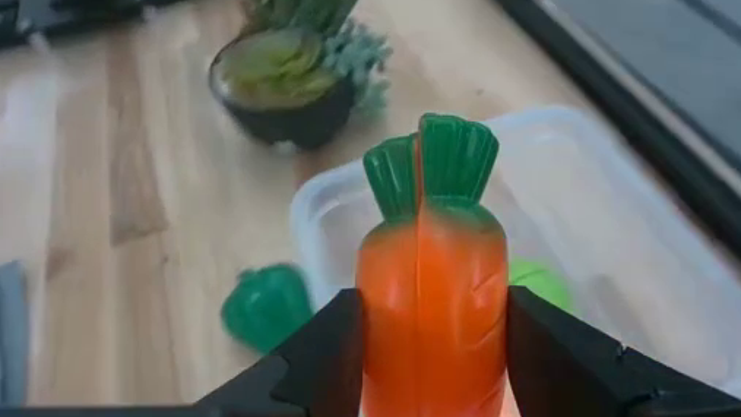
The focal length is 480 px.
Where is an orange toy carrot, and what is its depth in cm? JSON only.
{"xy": [433, 255], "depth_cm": 9.6}
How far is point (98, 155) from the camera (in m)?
0.37
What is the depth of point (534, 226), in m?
0.30
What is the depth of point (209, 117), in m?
0.39
